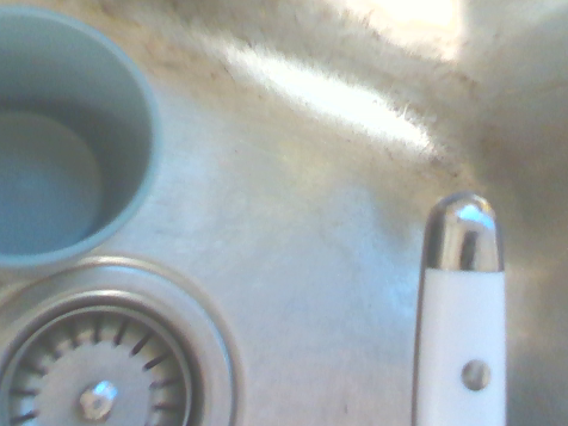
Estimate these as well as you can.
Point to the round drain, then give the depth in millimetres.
<97, 395>, 313 mm
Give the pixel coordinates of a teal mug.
<13, 137>
